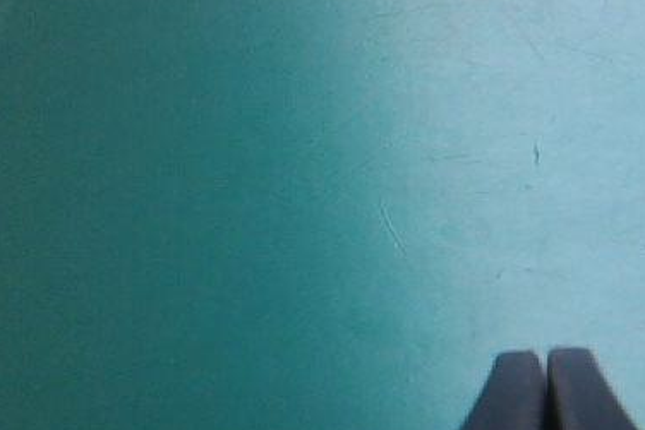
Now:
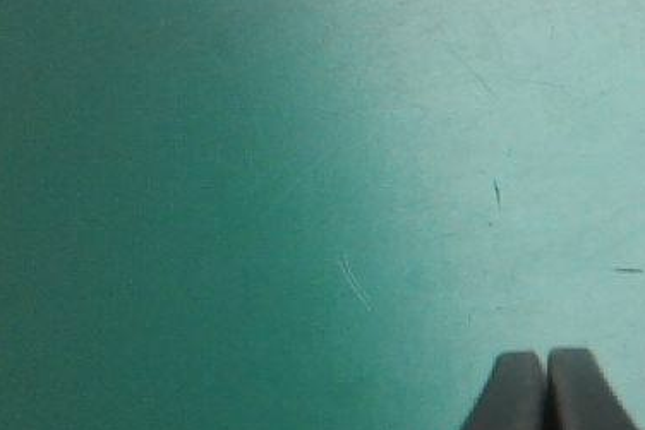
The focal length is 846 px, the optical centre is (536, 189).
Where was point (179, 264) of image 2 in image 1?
[216, 189]
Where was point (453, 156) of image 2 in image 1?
[497, 116]
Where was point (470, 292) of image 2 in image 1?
[502, 251]
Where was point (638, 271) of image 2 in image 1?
out of view
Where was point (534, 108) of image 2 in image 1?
[581, 78]
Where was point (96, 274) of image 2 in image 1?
[133, 190]
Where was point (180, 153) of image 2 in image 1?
[226, 79]
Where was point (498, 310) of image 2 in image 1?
[528, 273]
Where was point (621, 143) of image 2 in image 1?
out of view
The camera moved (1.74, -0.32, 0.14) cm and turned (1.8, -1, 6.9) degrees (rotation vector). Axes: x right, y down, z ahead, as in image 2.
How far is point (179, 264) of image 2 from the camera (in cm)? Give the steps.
Match in image 1: (216, 189)
Lens distortion: small
Corrected for the turn = (216, 189) rotated by (-1.8, 1, -6.9) degrees = (236, 253)
Parallax in x = 236 − 179 = 57 px
Pixels from centre = 236 − 536 = -300 px
Depth = (focal length × move right − pixels from centre × move ahead) ÷ parallax = (846 × 1.74 − (-300) × 0.14) ÷ 57 = (1472.04 − (-42)) ÷ 57 = 1514.04 ÷ 57 = 26.6 cm
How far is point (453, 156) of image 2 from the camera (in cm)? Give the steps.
Match in image 1: (497, 116)
Lens distortion: small
Corrected for the turn = (497, 116) rotated by (-1.8, 1, -6.9) degrees = (505, 147)
Parallax in x = 505 − 453 = 52 px
Pixels from centre = 505 − 536 = -31 px
Depth = (focal length × move right − pixels from centre × move ahead) ÷ parallax = (846 × 1.74 − (-31) × 0.14) ÷ 52 = (1472.04 − (-4.34)) ÷ 52 = 1476.38 ÷ 52 = 28.4 cm
